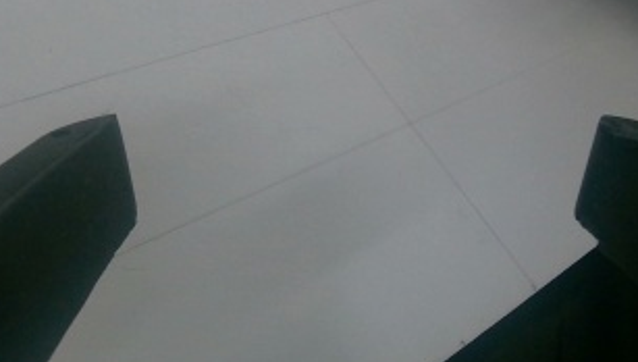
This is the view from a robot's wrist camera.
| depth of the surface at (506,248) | 23 centimeters. |
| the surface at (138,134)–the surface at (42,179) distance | 17 centimeters. |
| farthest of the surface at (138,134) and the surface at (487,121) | The surface at (487,121). |
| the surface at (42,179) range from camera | 6 centimeters. |
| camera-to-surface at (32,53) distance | 23 centimeters. |
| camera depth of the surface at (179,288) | 19 centimeters. |
